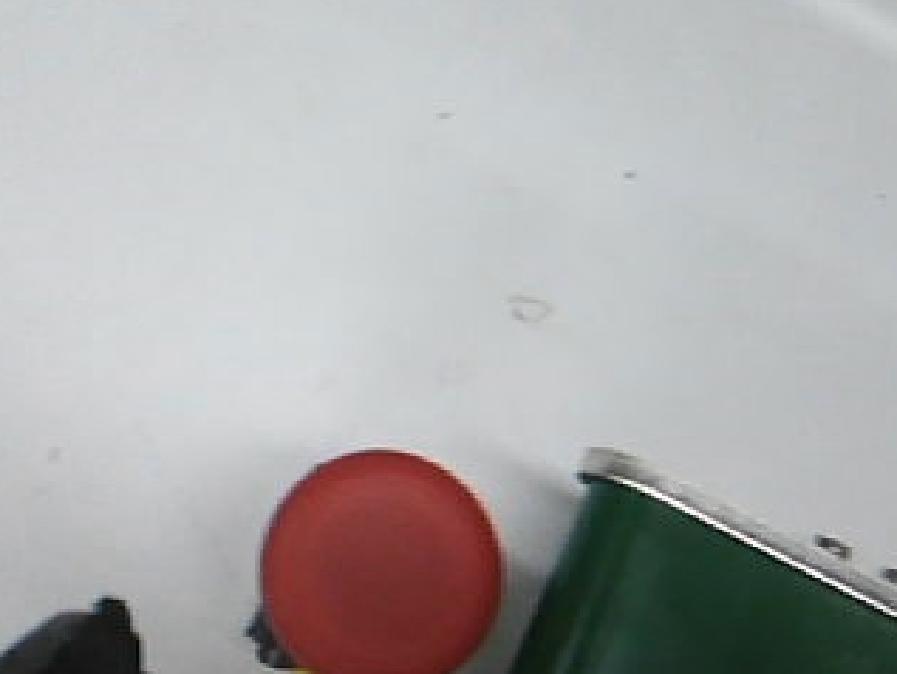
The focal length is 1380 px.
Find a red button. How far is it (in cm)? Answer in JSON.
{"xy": [383, 570], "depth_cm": 21.7}
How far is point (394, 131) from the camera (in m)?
0.309
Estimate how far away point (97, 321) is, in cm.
28.8
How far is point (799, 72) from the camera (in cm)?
33.3
